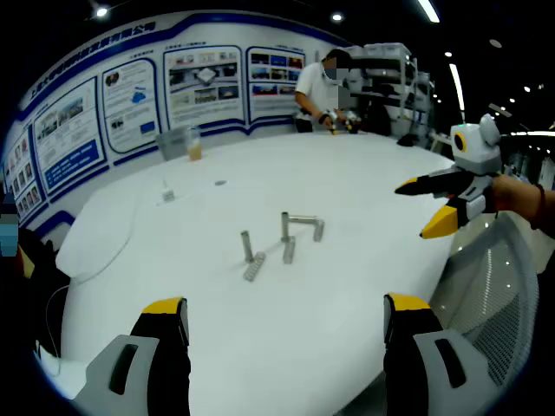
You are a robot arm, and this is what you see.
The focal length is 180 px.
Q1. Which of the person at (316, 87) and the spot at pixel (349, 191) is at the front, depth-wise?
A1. spot at pixel (349, 191)

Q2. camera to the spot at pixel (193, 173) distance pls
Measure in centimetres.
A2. 65.7

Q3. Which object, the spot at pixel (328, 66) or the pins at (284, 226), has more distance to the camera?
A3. spot at pixel (328, 66)

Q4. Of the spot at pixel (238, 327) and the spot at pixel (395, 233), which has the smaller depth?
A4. spot at pixel (238, 327)

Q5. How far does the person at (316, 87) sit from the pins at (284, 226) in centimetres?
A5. 149.8

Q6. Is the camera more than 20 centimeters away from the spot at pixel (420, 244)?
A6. Yes

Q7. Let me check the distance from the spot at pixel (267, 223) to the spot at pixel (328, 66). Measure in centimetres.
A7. 160.5

